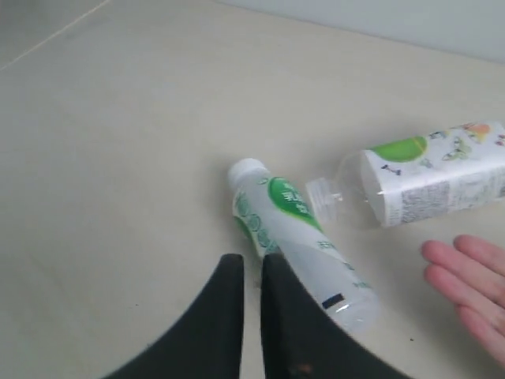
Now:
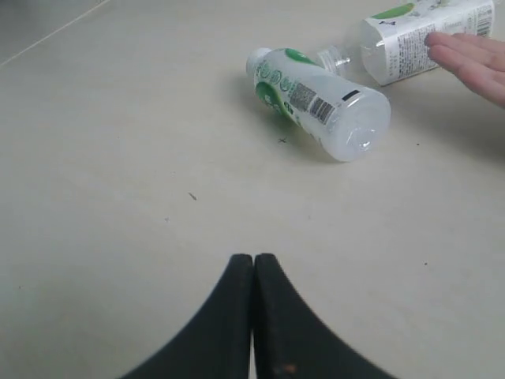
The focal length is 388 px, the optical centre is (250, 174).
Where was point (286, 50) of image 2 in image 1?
[270, 186]
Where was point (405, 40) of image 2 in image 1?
[410, 196]
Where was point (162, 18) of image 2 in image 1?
[157, 53]
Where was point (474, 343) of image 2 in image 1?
out of view
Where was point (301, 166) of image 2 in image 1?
hidden
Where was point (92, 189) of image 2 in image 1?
[45, 309]
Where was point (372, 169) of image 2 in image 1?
hidden
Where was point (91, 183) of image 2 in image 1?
[45, 300]
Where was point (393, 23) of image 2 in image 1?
[398, 172]
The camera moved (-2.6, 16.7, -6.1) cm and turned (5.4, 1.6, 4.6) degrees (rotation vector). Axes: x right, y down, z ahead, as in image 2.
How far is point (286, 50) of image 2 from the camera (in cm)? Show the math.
In image 1: (270, 186)
Lens distortion: small
With the camera's turn undone = (270, 186) rotated by (-5.4, -1.6, -4.6) degrees = (262, 222)
Shift in y = 222 - 50 = 172 px
Pixels from centre = 222 - 174 = 48 px
Depth = (focal length * move down - pixels from centre * move ahead) / shift = (388 * 16.7 - 48 * (-6.1)) / 172 = (6479.6 - (-292.8)) / 172 = 6772.4 / 172 = 39.4 cm
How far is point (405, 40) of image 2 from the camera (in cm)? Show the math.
In image 1: (410, 196)
Lens distortion: small
With the camera's turn undone = (410, 196) rotated by (-5.4, -1.6, -4.6) degrees = (401, 220)
Shift in y = 220 - 40 = 180 px
Pixels from centre = 220 - 174 = 46 px
Depth = (focal length * move down - pixels from centre * move ahead) / shift = (388 * 16.7 - 46 * (-6.1)) / 180 = (6479.6 - (-280.6)) / 180 = 6760.2 / 180 = 37.6 cm
